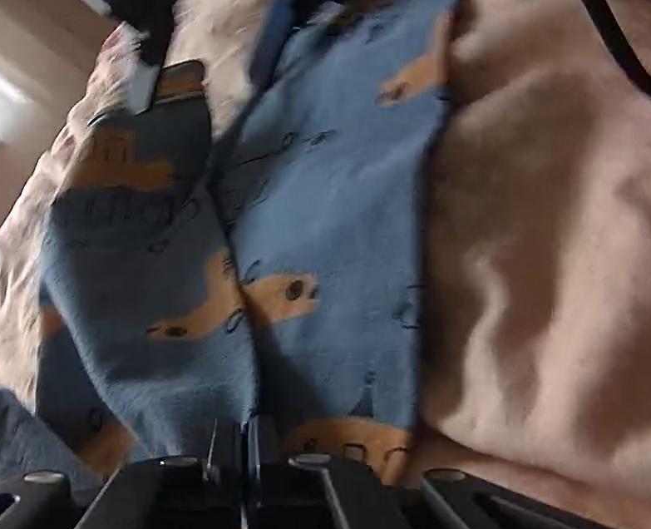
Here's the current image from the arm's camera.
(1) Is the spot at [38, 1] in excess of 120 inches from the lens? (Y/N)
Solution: N
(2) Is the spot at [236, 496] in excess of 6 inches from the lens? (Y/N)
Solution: N
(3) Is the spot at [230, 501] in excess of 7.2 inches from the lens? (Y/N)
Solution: N
